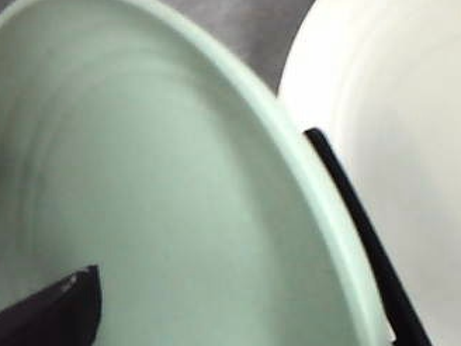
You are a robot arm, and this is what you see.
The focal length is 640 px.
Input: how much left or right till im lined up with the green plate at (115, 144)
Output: Left by 5.8cm.
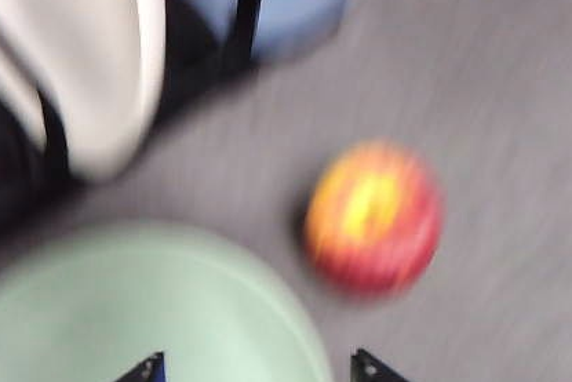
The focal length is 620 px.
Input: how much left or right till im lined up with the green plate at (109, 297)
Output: Left by 8.3cm.
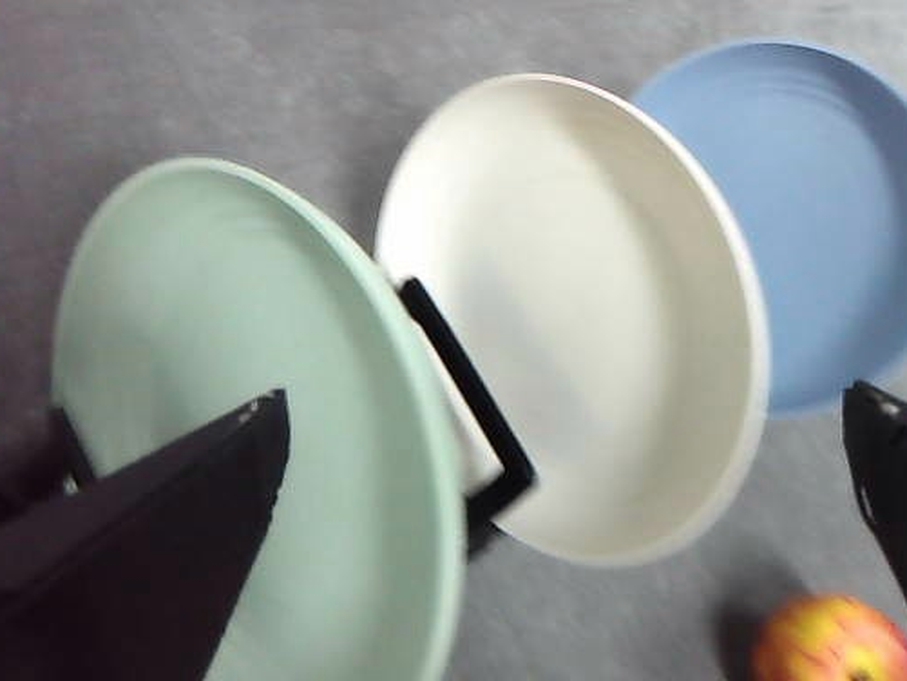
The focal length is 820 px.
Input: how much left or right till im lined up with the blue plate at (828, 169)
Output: Right by 13.7cm.
